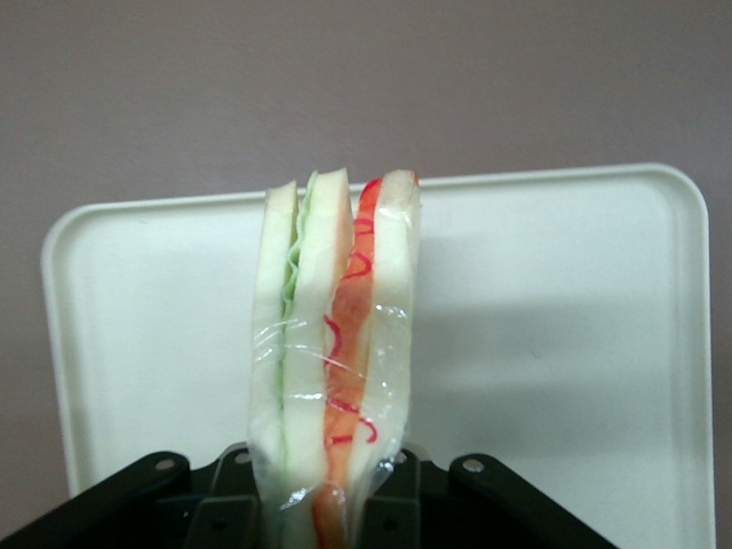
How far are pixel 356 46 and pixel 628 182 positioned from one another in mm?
182

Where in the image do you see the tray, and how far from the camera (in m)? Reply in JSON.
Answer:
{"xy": [538, 343], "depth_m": 0.269}

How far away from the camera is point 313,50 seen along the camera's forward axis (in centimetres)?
26.0

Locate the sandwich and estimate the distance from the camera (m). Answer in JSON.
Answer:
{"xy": [335, 343], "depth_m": 0.112}

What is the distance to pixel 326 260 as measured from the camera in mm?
119

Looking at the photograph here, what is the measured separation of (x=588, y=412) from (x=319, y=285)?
0.753 feet

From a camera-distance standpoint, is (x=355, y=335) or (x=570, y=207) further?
(x=570, y=207)

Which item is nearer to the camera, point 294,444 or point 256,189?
point 294,444

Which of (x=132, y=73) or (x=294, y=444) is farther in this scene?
(x=132, y=73)

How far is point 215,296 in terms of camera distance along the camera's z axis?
0.870 feet

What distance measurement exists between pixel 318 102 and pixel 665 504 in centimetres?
32.7

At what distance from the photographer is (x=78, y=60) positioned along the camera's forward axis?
25.8cm

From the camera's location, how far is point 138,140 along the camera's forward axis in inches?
10.28

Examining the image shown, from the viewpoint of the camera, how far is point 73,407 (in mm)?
265

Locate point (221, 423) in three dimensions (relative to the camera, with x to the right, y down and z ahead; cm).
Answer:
(-9.0, 8.7, 27.0)

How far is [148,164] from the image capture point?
0.262 meters

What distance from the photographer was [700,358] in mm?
271

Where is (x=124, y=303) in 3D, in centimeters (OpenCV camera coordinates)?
(-14.7, 1.4, 26.4)
